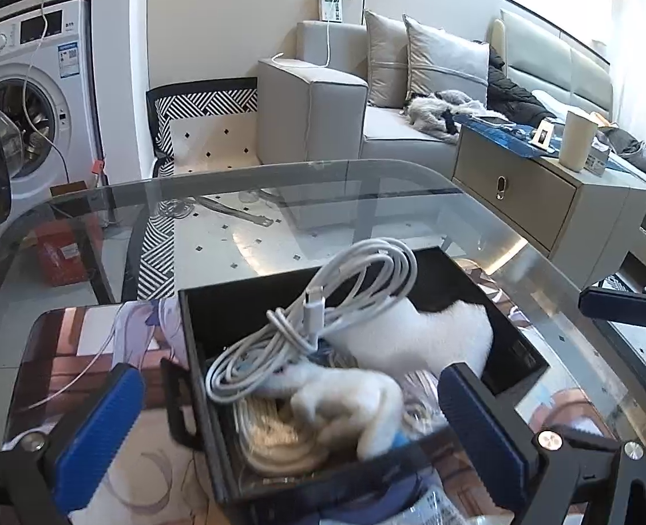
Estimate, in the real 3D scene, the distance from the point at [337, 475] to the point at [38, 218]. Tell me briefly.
Close to 487 mm.
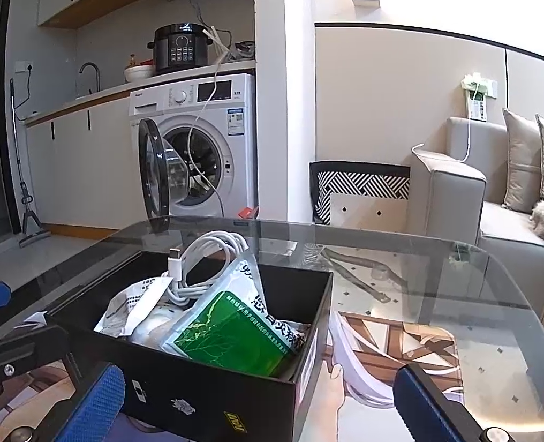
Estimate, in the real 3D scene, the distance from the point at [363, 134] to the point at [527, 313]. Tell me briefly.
Close to 1474 mm.
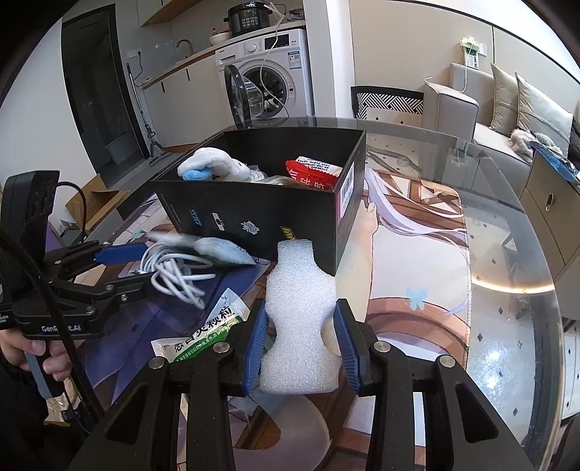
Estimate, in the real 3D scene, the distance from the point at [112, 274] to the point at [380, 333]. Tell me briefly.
Close to 285 mm.
